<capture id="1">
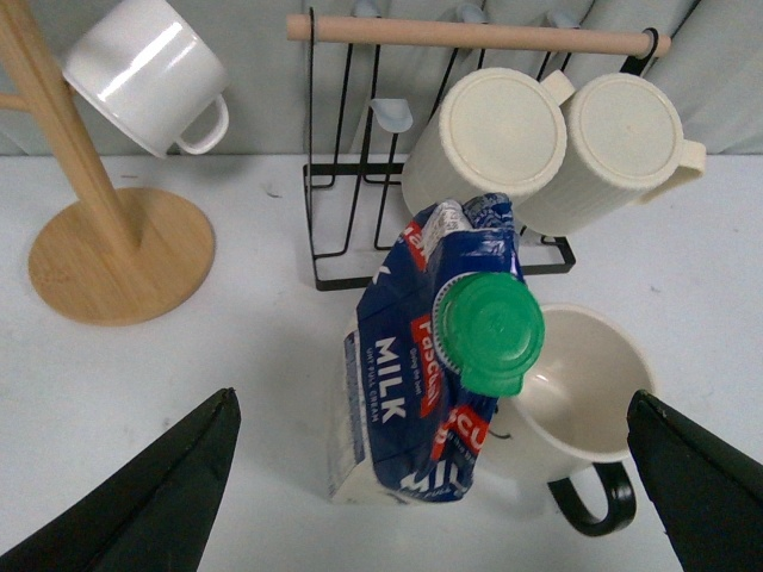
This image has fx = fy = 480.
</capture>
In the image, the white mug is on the left.
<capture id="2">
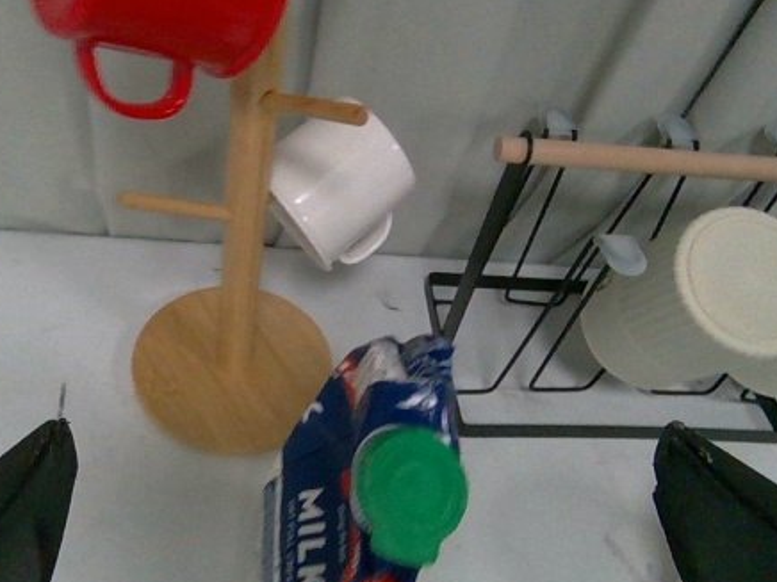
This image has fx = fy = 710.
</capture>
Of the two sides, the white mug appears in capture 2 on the right.
